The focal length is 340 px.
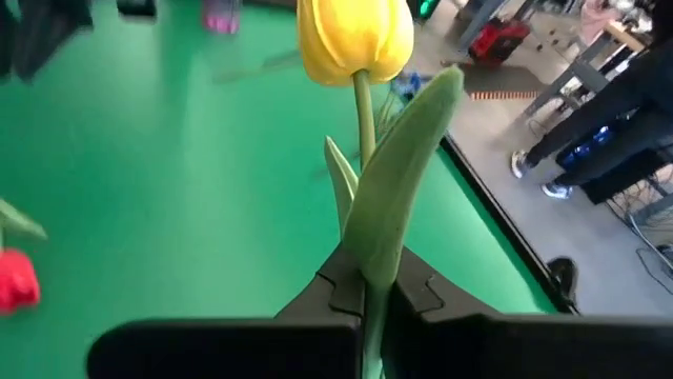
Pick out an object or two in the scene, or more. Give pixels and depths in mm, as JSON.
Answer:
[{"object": "yellow tulip", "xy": [353, 39], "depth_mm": 118}]

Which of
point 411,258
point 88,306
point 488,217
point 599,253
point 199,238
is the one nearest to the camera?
point 411,258

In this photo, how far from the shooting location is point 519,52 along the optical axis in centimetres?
394.1

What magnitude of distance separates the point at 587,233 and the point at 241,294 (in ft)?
9.035

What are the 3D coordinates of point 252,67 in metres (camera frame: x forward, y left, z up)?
(0.574, 0.140, 0.204)

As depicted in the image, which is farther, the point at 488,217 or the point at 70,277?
the point at 488,217

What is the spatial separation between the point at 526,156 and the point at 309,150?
2.548 meters

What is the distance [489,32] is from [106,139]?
12.024 feet

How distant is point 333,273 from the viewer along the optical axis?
0.241 feet

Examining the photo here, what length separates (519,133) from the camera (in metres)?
2.878

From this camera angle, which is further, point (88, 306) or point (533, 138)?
point (533, 138)

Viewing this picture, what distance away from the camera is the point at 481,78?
126.25 inches

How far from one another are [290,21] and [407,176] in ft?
2.430

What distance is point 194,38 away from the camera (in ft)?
1.852

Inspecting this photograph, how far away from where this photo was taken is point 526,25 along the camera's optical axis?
329.9 cm

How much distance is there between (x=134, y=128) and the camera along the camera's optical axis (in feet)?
1.359

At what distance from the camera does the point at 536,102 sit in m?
3.199

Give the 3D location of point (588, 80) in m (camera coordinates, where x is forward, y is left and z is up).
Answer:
(3.009, -2.262, 0.965)
